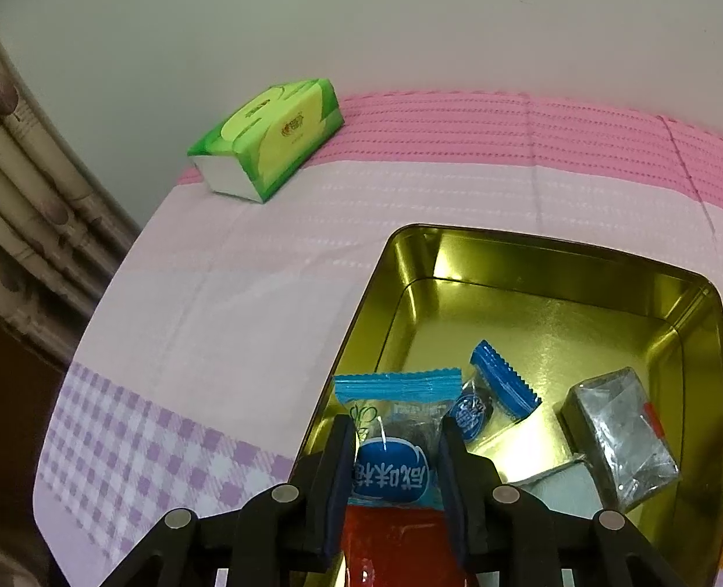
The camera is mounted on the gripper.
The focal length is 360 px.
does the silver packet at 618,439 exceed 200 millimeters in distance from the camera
no
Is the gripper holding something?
Yes, it is holding a wrapped packet.
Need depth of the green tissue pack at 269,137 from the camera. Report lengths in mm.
292 millimeters
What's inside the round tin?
The tin is rectangular; it holds wrapped packets.
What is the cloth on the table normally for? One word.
Covering
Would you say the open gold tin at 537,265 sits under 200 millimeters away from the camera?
yes
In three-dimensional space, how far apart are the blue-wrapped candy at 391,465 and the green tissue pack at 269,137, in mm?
287 millimeters
